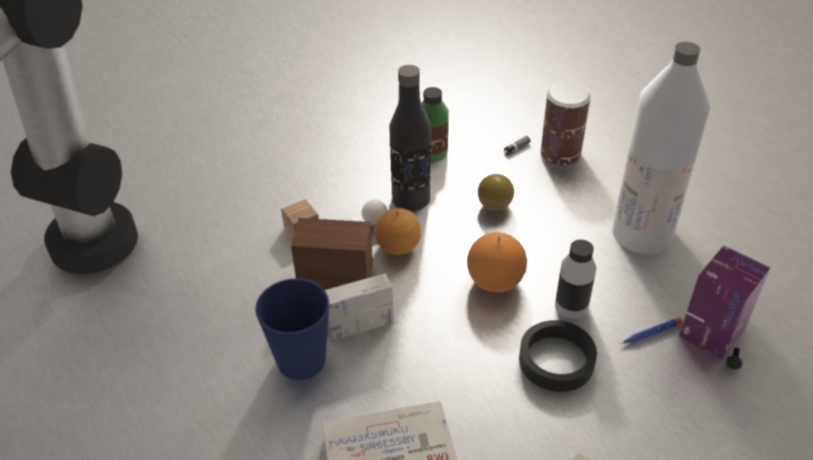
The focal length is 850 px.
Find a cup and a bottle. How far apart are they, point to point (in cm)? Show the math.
Cup: pixel (295, 314), depth: about 108.0 cm
Bottle: pixel (575, 280), depth: about 108.3 cm
Offset in the image plane: about 35.8 cm
Depth offset = 108.3 - 108.0 = 0.3 cm
Straight-line distance = sqrt(offset in the image plane^2 + depth offset^2) = sqrt(35.8^2 + 0.3^2) = 35.8 cm
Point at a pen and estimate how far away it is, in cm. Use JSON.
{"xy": [653, 330], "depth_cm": 110.5}
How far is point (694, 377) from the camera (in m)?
1.062
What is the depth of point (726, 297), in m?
1.019
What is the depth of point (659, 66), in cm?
156.3
